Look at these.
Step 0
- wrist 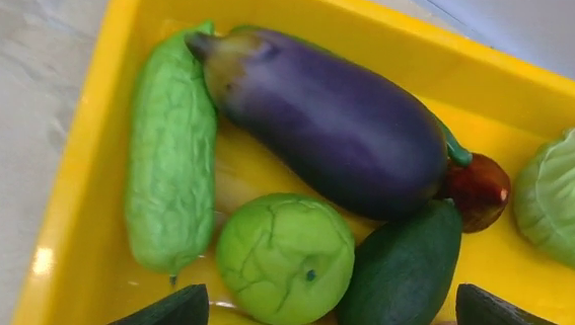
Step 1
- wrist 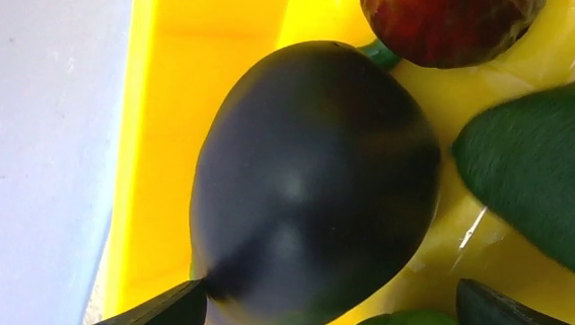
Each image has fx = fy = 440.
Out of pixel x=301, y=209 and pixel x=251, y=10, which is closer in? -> Pixel x=301, y=209
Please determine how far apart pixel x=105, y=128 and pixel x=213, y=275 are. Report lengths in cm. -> 20.3cm
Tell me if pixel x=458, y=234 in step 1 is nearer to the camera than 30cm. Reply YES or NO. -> YES
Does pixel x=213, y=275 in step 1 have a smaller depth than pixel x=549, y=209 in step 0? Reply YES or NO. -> YES
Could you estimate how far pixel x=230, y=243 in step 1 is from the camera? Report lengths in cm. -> 12.9cm
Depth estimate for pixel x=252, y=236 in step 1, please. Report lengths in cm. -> 12.3cm
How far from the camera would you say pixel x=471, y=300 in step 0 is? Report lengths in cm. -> 12.4cm
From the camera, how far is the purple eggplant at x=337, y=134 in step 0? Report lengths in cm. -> 21.0cm
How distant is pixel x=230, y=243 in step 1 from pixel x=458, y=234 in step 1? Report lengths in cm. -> 7.8cm
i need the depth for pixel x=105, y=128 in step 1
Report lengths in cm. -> 30.7cm
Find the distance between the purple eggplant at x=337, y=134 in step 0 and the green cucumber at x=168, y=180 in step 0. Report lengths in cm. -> 8.1cm
